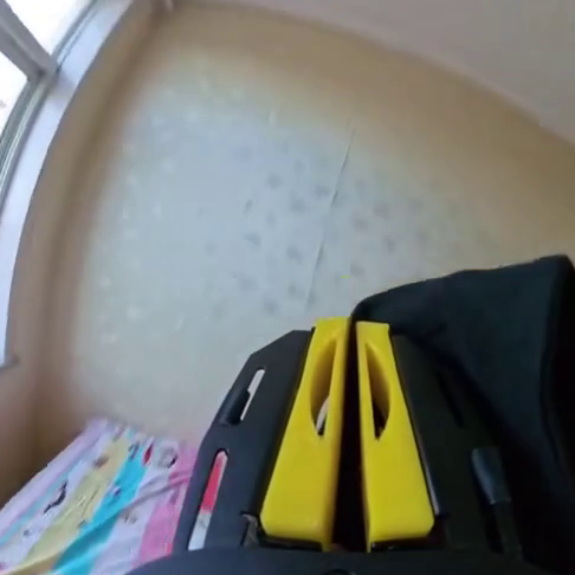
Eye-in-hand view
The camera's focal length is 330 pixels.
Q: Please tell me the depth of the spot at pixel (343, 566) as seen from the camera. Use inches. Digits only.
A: 1.7
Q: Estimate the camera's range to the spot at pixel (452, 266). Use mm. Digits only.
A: 1359
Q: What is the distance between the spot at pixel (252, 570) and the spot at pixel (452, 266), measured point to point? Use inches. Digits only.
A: 59.5
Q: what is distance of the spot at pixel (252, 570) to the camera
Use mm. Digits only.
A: 45
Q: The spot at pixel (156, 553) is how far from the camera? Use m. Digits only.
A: 0.661
